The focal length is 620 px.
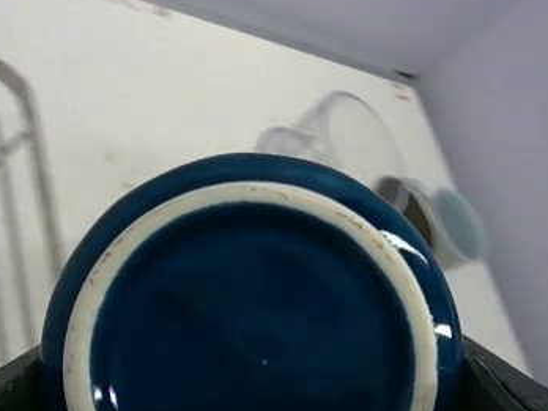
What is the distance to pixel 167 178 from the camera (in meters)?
0.113

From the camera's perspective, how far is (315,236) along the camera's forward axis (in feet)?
0.370

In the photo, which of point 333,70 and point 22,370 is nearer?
point 22,370

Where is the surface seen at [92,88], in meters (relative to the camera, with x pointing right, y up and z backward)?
(-0.146, 0.092, -0.509)

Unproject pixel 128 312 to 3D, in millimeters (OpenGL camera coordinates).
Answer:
(-27, -20, -111)

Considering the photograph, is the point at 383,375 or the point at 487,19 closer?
the point at 383,375

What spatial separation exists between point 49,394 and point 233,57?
0.566 metres

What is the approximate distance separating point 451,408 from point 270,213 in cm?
5.0

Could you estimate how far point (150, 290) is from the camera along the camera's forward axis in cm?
11.1

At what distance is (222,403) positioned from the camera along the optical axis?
4.34 inches

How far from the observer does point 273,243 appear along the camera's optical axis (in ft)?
0.372

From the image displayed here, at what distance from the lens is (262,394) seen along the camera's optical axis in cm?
11.1

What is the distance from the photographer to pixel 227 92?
2.013ft

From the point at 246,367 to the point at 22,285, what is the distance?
0.324 m

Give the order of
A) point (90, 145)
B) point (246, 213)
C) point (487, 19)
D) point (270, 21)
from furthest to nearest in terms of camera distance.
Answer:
1. point (487, 19)
2. point (270, 21)
3. point (90, 145)
4. point (246, 213)

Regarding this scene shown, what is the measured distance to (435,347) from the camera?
0.111 metres

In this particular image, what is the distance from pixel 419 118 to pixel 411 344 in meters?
0.763

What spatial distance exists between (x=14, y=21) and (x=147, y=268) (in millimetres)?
448

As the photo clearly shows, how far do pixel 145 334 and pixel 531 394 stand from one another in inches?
2.65

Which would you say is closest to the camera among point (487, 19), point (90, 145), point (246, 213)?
point (246, 213)

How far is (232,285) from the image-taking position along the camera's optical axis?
11.3 cm

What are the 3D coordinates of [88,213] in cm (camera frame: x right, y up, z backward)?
(-13.4, -0.6, -45.2)

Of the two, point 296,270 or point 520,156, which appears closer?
point 296,270
